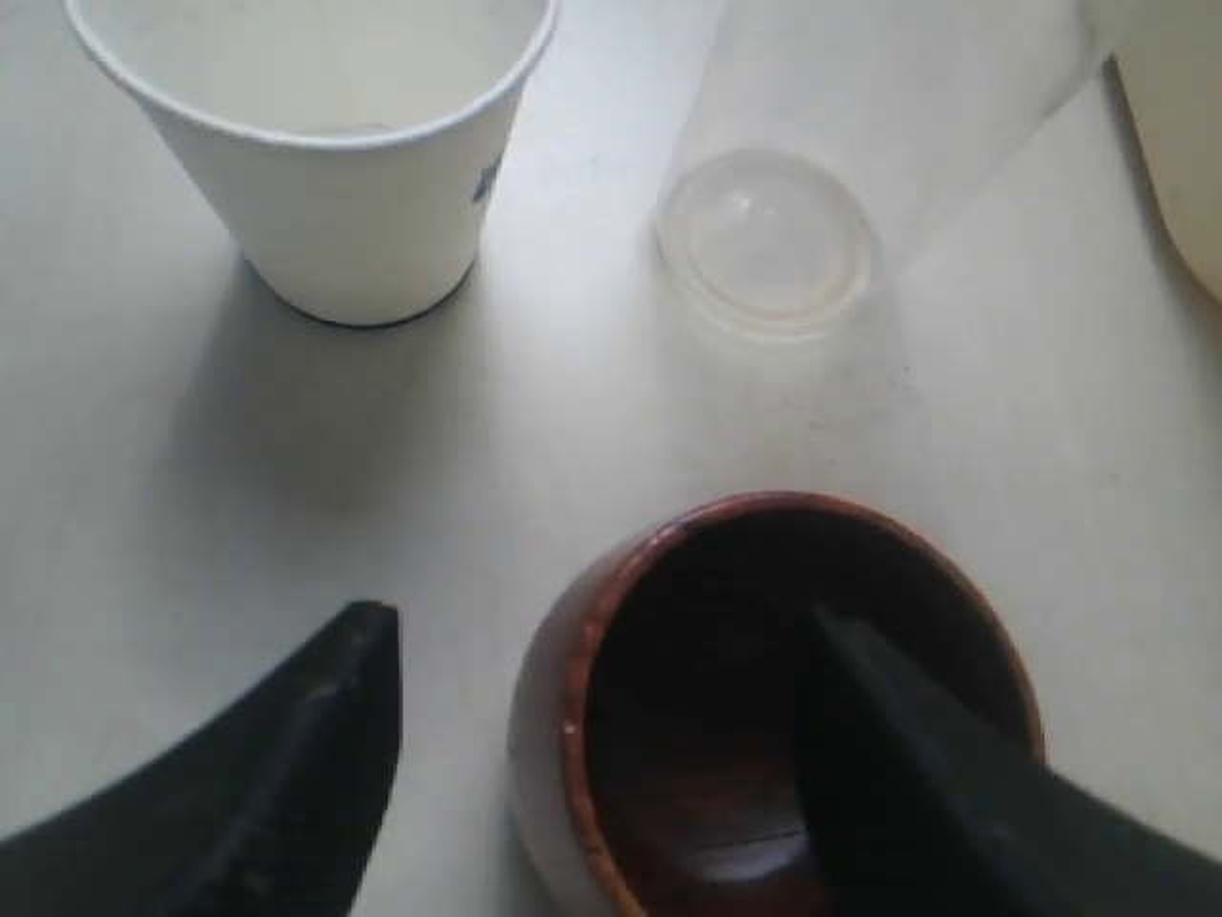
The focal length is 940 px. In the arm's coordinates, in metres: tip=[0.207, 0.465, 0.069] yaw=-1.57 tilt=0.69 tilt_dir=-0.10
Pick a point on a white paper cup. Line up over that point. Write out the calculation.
White paper cup: at (350, 167)
Spot straight below the gripper: (603, 669)
Error right in the picture ≈ -0.041 m
Error up in the picture ≈ 0.076 m
Picture right, in the arm's axes = (cos(yaw), sin(yaw)) = (cos(-1.57), sin(-1.57)) = (0.001, -1.000)
Picture up, in the arm's axes = (-sin(yaw), cos(yaw)) = (1.000, 0.001)
Move = error right × picture right + error up × picture up = -0.041 × (0.001, -1.000) + 0.076 × (1.000, 0.001) = (0.076, 0.041) m
New position = tip + move = (0.207, 0.465) + (0.076, 0.041) = (0.283, 0.506) m
Length of the move = √(0.076² + 0.041²) = 0.086 m
Lined up before the move (within 0.02 m)? 0.086 ≥ 0.02, so no
